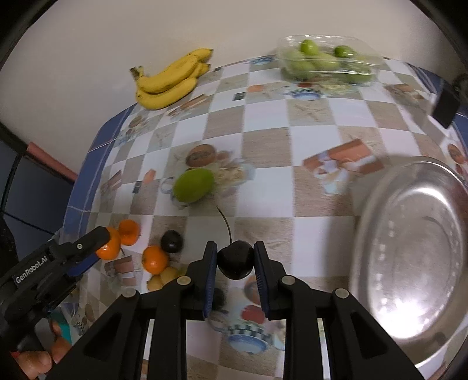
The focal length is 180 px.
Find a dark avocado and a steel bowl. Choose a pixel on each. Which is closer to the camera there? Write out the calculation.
Dark avocado: pixel (235, 259), depth ≈ 11.6 cm
Steel bowl: pixel (377, 205), depth ≈ 14.3 cm
Comparison: 11.6 < 14.3
Closer to the camera: dark avocado
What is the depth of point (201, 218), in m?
0.218
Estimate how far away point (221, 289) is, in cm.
17.8
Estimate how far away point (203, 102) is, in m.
0.305
